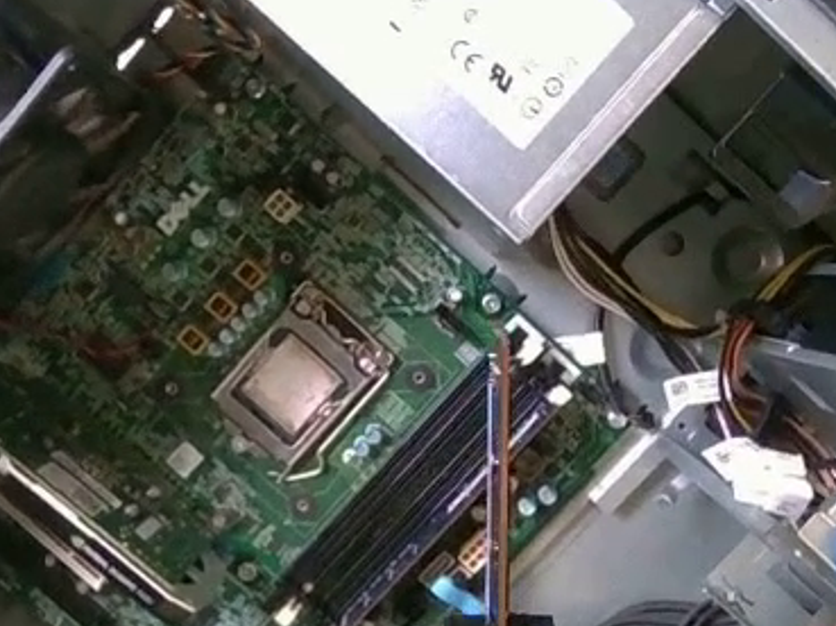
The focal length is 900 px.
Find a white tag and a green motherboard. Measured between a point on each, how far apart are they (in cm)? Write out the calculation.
White tag: at (694, 388), depth ≈ 35.3 cm
Green motherboard: at (241, 330), depth ≈ 37.2 cm
Difference in the image plane ≈ 18.4 cm
Depth difference = 37.2 - 35.3 = 1.9 cm
Total distance = √(difference in the image plane² + depth difference²) = √(18.4² + 1.9²) = 18.5 cm
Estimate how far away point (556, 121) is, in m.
0.228
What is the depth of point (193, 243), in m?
0.369
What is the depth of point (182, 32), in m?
0.335
